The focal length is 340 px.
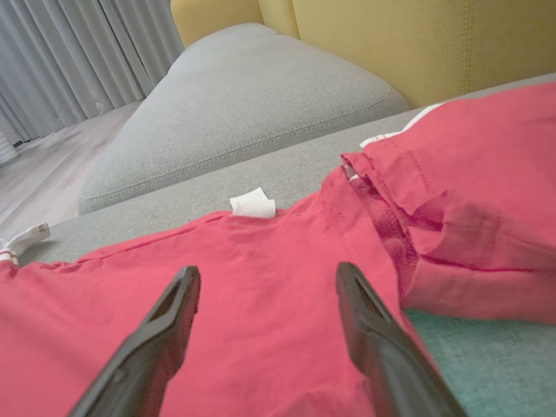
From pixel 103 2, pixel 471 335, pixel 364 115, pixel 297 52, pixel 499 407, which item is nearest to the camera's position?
pixel 499 407

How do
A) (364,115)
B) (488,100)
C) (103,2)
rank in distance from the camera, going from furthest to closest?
(103,2) > (364,115) > (488,100)

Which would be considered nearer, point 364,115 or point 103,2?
point 364,115

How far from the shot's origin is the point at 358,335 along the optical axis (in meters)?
0.08

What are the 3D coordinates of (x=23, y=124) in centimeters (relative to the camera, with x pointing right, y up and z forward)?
(-251.9, 83.4, 328.9)

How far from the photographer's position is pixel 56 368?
149mm

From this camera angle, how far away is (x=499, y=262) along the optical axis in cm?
11.7

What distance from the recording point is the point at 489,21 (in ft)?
1.35

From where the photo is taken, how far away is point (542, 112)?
166 millimetres

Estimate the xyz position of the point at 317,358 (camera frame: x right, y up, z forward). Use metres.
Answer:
(0.015, -0.057, 0.122)

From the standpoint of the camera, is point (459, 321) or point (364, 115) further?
point (364, 115)

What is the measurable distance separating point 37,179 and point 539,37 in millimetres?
2402

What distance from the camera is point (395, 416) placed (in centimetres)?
6.0

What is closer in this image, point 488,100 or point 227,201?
point 488,100

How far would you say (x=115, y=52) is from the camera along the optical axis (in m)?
3.16

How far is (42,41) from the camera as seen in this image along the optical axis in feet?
9.90

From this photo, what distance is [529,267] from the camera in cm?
11.3

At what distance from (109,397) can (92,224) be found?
0.28 m

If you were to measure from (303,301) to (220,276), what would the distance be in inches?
1.90

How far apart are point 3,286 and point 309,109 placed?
0.42 metres

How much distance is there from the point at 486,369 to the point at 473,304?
0.071 feet

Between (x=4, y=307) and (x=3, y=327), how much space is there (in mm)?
15

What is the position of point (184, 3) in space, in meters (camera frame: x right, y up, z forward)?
(-0.632, 1.371, 2.375)
